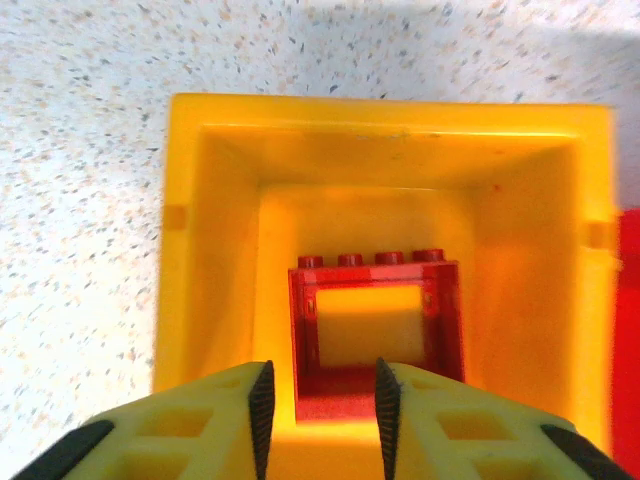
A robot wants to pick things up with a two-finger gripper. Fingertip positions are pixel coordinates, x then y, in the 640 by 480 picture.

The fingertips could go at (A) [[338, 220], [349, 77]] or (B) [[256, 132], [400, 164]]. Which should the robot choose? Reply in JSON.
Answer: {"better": "A", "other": "too_narrow"}

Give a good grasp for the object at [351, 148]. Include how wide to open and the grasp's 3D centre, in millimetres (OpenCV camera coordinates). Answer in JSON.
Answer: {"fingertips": [[348, 218], [354, 79]], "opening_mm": 49, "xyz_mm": [11, -31, 133]}

